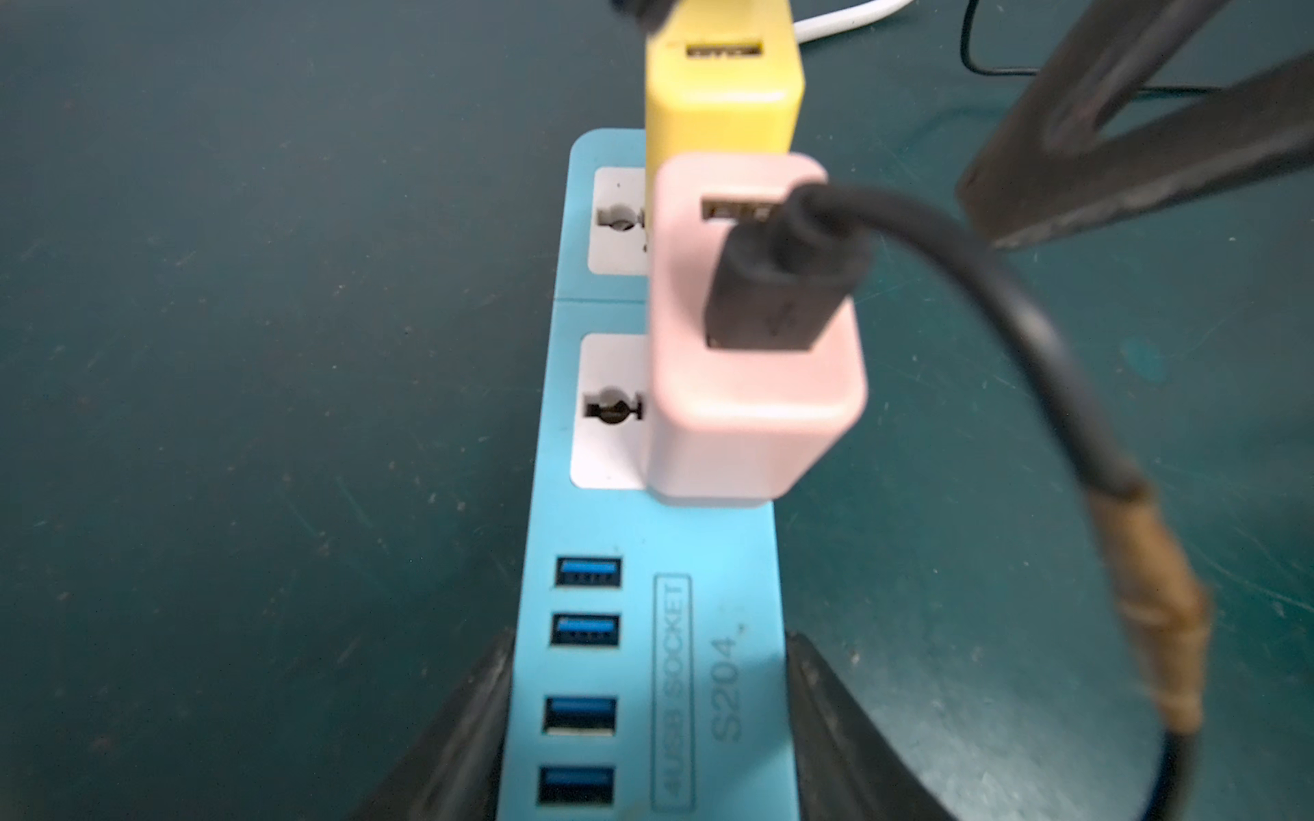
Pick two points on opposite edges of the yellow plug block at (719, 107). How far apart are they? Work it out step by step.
True size: about 2.4 cm
Edges: (645, 107), (799, 107)
Size in pixels = 799 - 645 = 154 px
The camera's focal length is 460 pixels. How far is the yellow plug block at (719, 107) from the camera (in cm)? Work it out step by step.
Depth = focal length * true size / size in pixels = 460 * 2.4 / 154 = 7.2 cm
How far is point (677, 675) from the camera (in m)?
0.081
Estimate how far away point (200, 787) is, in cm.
9.7
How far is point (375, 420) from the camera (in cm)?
12.9
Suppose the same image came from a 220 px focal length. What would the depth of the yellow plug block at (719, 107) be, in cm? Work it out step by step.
Depth = focal length * true size / size in pixels = 220 * 2.4 / 154 = 3.4 cm
